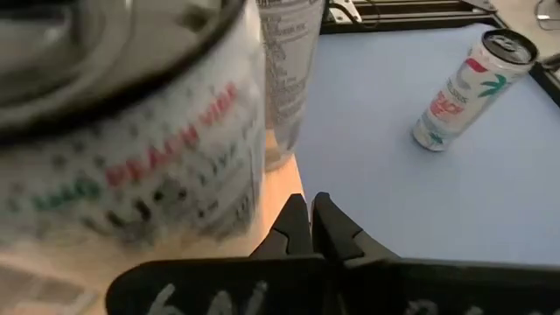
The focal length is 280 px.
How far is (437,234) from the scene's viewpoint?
1.168ft

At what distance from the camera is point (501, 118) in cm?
46.1

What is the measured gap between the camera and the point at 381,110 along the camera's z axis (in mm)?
458

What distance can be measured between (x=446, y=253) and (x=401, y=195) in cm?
8.6

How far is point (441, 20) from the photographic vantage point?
22.47 inches

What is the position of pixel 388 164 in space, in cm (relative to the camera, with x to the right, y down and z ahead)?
(15.1, 0.7, 40.6)

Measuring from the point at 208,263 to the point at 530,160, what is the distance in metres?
0.544

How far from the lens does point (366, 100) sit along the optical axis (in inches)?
18.38

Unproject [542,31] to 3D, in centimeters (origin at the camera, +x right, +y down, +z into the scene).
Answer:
(205.3, -100.9, 222.9)

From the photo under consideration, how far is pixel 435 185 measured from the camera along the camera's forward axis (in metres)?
0.392

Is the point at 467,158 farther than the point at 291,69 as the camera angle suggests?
Yes

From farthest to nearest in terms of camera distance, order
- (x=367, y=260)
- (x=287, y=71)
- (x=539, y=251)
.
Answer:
(x=539, y=251) → (x=287, y=71) → (x=367, y=260)

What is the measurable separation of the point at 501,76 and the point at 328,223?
11.99 inches

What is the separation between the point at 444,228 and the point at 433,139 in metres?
0.118

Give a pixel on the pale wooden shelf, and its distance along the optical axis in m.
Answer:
[276,197], 0.183 m

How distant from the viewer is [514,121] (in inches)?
18.13

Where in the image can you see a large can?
(131, 150)

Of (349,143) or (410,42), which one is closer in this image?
(349,143)

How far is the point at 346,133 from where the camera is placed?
430 mm
